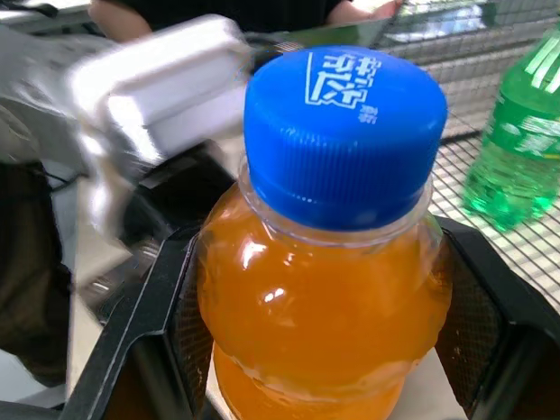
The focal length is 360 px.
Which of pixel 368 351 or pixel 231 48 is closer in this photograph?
pixel 368 351

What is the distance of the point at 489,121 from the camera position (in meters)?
0.239

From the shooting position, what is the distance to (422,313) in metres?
0.067

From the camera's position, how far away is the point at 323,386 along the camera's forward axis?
2.69 inches

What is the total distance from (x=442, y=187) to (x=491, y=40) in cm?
21.9

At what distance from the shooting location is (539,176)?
0.228 metres

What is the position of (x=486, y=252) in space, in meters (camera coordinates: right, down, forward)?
(0.041, 0.009, 0.071)

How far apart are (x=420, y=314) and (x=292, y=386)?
0.028 metres

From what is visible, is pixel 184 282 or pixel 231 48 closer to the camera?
pixel 184 282

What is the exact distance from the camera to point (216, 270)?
71mm

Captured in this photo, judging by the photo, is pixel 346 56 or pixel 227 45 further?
pixel 227 45

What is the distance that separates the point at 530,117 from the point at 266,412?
22.0 cm

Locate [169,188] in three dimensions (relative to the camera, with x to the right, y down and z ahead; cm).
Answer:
(-3.6, -0.7, 11.8)

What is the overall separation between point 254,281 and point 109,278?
76 mm

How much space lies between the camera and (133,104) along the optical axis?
0.084m

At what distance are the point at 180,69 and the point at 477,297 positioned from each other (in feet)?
0.276

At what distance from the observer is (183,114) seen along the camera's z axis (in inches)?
3.51

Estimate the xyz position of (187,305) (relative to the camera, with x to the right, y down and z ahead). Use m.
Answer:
(-0.018, 0.018, 0.067)

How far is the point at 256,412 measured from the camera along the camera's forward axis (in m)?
0.093

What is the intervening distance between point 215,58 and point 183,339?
0.233 ft

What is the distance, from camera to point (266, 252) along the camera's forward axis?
65 mm
